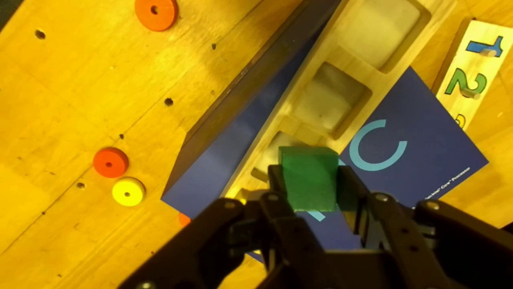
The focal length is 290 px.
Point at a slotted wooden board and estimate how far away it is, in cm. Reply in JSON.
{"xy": [378, 31], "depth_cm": 16.9}
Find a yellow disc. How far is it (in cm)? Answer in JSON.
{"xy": [129, 188], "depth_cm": 35.6}
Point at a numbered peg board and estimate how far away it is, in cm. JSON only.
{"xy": [469, 70], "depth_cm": 30.7}
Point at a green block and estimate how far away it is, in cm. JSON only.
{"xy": [309, 163], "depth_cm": 16.4}
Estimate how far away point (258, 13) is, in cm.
28.4
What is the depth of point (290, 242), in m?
0.091
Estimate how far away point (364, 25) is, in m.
0.167
